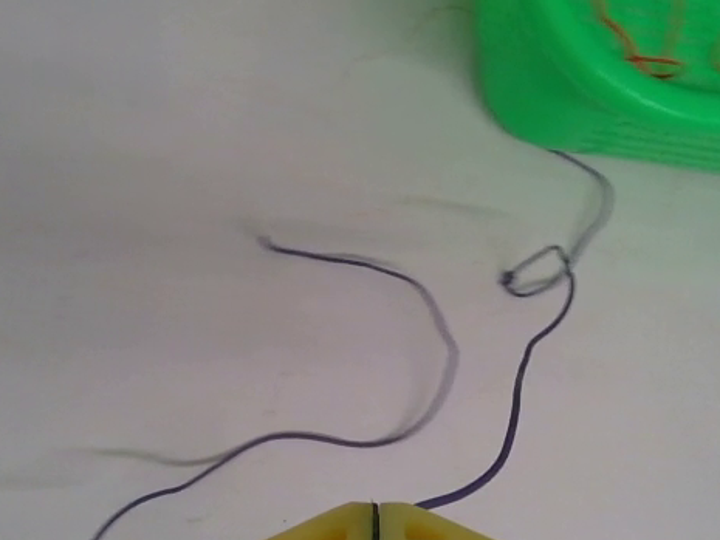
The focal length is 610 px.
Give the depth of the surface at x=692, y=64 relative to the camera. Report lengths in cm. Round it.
33 centimeters
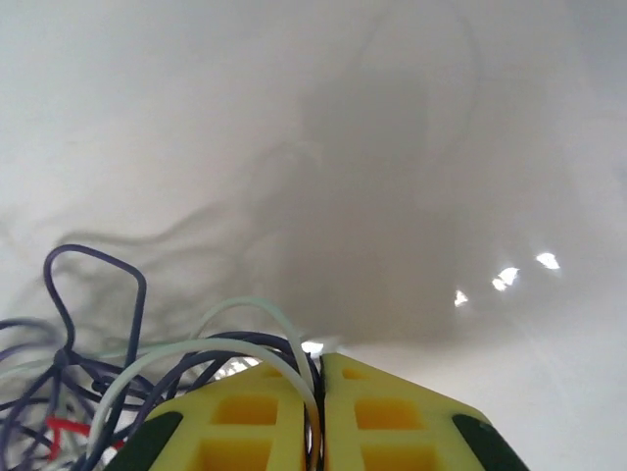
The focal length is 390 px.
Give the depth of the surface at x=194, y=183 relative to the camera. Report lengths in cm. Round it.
10 centimeters
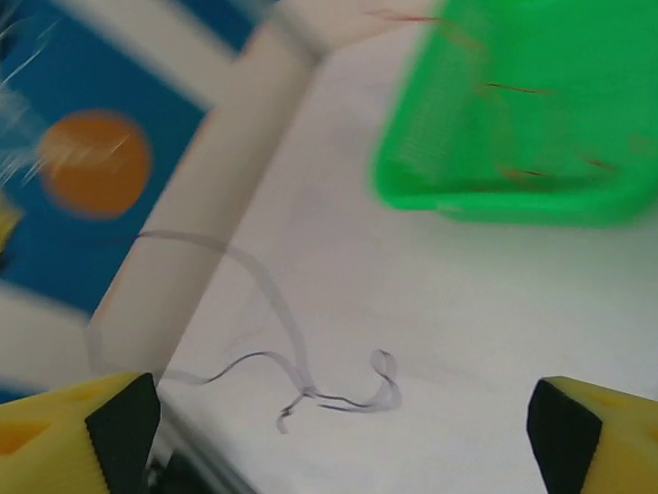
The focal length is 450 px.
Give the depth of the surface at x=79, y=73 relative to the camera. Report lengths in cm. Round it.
67 centimeters
